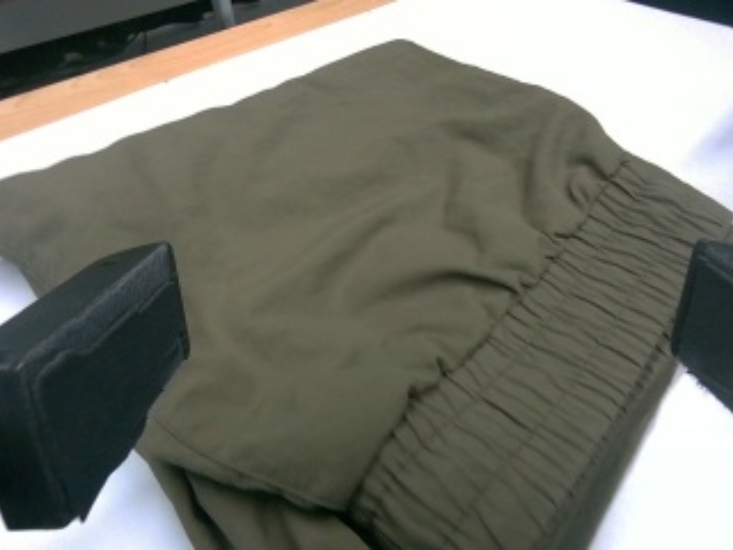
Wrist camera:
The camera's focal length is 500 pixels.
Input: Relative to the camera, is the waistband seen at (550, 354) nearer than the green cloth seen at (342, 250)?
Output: yes
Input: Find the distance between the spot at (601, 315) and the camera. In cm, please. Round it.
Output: 18 centimetres from the camera.
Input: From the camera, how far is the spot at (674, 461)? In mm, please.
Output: It's roughly 167 millimetres from the lens.
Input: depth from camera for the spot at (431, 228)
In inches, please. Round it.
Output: Maybe 9 inches.
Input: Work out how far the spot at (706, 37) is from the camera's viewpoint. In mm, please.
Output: Its depth is about 413 millimetres.
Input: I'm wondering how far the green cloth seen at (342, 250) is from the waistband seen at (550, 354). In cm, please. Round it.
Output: Best guess: 10 centimetres.
